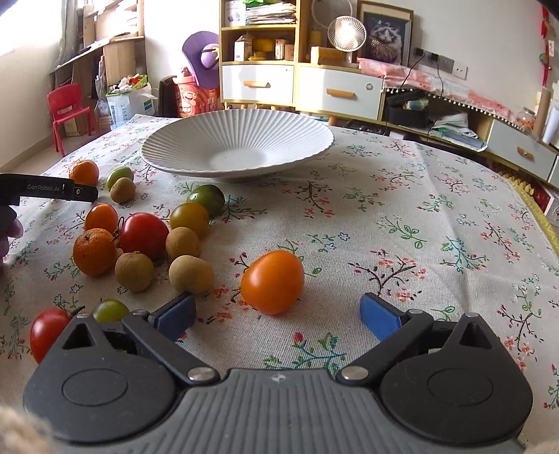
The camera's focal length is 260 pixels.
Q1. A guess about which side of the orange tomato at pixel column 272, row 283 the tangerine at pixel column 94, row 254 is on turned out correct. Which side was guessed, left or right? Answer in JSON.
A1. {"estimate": "left"}

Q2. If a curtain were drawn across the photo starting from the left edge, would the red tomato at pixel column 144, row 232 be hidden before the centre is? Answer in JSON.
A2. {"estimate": "yes"}

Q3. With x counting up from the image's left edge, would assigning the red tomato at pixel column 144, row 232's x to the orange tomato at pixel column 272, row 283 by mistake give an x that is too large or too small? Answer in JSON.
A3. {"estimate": "too small"}

